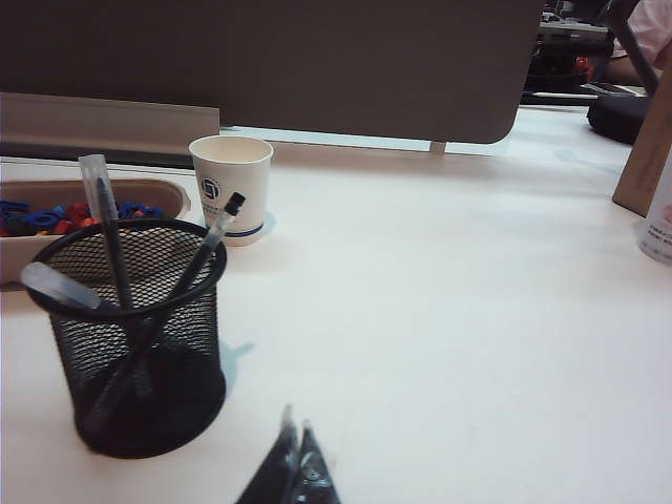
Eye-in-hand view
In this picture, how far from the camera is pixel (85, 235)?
~254 mm
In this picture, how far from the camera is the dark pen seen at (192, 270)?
~246 mm
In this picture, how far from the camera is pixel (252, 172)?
~407 mm
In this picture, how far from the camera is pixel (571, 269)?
~455 mm
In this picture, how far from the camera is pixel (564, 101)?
~1079 mm
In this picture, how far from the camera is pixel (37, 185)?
~420 mm
